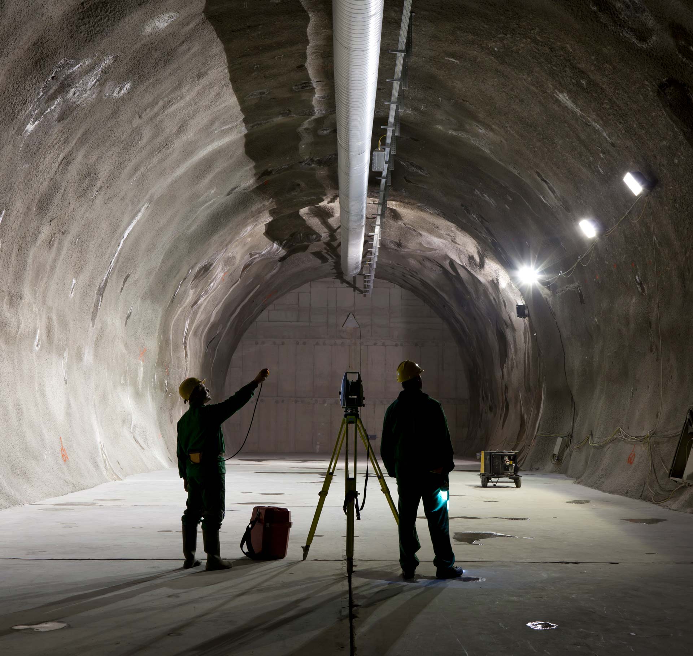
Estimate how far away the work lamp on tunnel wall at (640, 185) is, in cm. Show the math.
Endpoints: (623, 180), (657, 180)
True size: about 39.7 cm
Apparent size = 657 - 623 = 34 px
Focal length: about 810 px
Distance = focal length * true size / apparent size = 810 * 39.7 / 34 = 945.8 cm
